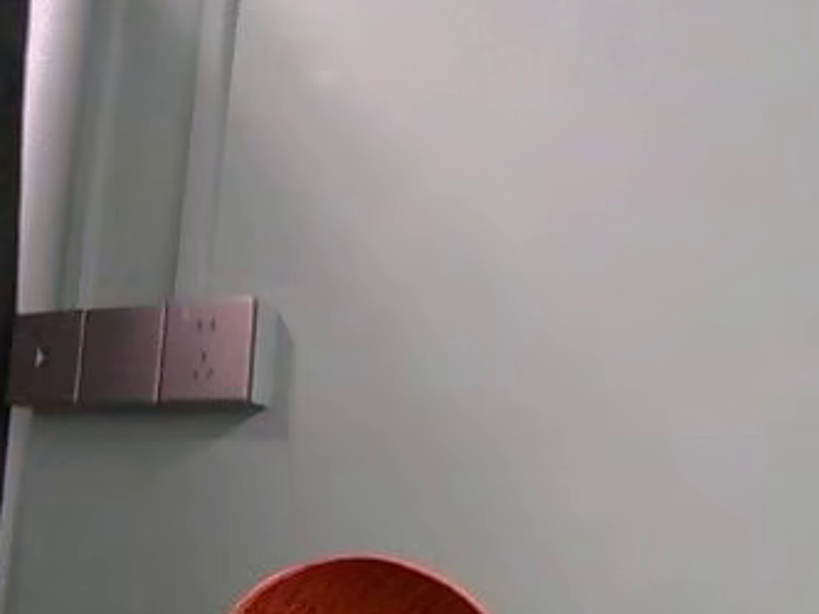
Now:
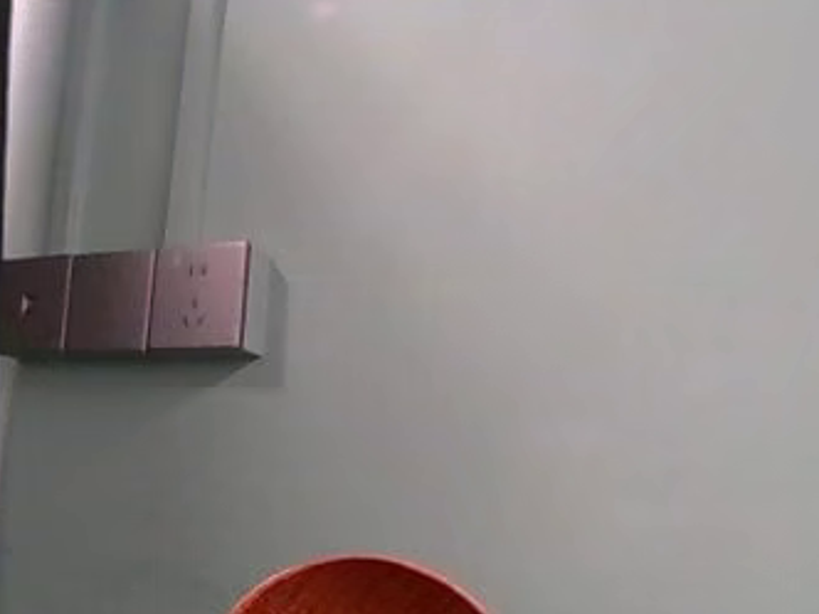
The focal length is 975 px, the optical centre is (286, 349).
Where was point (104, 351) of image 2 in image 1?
[116, 402]
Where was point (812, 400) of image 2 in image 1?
[798, 451]
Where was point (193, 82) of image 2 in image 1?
[201, 141]
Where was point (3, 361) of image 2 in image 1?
[18, 412]
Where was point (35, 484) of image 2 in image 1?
[49, 531]
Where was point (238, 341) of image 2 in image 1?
[245, 393]
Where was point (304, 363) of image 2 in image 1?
[310, 414]
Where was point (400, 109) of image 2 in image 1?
[401, 169]
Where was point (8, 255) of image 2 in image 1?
[23, 309]
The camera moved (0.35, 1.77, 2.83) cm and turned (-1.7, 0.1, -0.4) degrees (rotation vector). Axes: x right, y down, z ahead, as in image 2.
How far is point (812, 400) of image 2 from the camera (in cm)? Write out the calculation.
Match in image 1: (798, 451)
Lens distortion: small
Corrected for the turn = (798, 451) rotated by (1.7, -0.1, 0.4) degrees = (794, 425)
Parallax in y = 425 − 400 = 25 px
Pixels from centre = 425 − 349 = 76 px
Depth = (focal length × move down − pixels from centre × move ahead) ÷ parallax = (975 × 1.77 − 76 × 2.83) ÷ 25 = (1725.75 − 215.08) ÷ 25 = 1510.67 ÷ 25 = 60.4 cm
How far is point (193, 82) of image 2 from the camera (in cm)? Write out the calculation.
Match in image 1: (201, 141)
Lens distortion: small
Corrected for the turn = (201, 141) rotated by (1.7, -0.1, 0.4) degrees = (200, 110)
Parallax in y = 110 − 82 = 28 px
Pixels from centre = 110 − 349 = -239 px
Depth = (focal length × move down − pixels from centre × move ahead) ÷ parallax = (975 × 1.77 − (-239) × 2.83) ÷ 28 = (1725.75 − (-676.37)) ÷ 28 = 2402.12 ÷ 28 = 85.8 cm
